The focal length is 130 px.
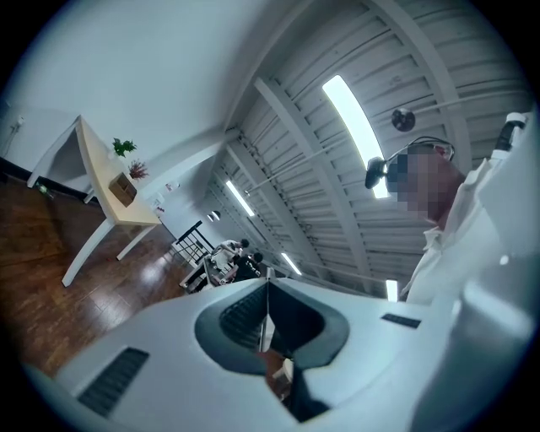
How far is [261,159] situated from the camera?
2.736 m

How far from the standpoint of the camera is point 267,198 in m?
2.946

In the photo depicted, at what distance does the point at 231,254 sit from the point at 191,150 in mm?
2168

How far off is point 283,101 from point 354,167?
1320 millimetres

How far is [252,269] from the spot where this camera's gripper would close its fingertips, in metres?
1.723

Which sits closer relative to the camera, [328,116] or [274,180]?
[328,116]

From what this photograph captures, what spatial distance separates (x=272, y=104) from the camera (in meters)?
1.367

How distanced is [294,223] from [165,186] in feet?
10.376

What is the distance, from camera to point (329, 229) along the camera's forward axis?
274.3cm

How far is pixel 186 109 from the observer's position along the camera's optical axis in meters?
1.174

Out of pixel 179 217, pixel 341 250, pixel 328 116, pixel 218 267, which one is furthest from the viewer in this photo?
pixel 179 217

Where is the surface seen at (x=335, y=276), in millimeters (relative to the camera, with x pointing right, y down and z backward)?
(2281, 2084, -3863)

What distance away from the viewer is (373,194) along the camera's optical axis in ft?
5.158

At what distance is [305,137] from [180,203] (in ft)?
16.142

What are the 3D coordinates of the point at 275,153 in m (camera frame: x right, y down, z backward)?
(0.126, -1.238, -2.356)

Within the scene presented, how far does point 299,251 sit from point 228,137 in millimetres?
4086

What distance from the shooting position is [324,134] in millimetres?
1526

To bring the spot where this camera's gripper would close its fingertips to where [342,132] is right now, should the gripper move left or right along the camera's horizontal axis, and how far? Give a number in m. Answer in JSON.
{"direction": "right", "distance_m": 0.937}

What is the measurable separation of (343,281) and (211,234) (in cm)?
511.7

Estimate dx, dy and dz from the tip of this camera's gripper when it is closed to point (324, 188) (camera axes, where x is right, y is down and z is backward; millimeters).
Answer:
(817, -462, -1681)

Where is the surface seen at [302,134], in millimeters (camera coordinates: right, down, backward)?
(429, -1046, -1448)

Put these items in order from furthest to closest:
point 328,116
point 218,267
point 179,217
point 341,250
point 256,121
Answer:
1. point 179,217
2. point 341,250
3. point 218,267
4. point 256,121
5. point 328,116

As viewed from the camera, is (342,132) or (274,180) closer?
(342,132)

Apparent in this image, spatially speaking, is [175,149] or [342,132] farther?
[175,149]

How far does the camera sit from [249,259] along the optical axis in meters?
1.743

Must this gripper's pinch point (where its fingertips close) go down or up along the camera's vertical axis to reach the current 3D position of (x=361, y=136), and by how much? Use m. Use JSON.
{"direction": "up", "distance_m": 0.716}

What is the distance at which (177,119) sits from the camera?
1221 millimetres
